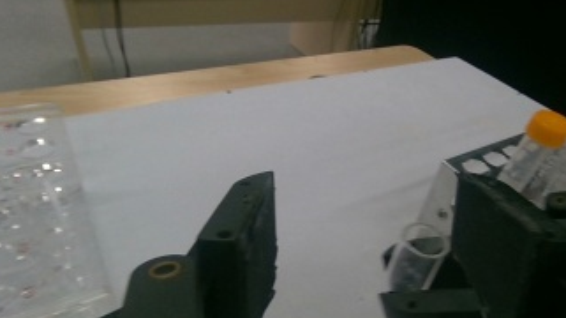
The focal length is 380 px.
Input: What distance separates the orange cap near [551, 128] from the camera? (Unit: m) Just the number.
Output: 0.198
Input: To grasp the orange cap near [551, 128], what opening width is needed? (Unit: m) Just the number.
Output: 0.019
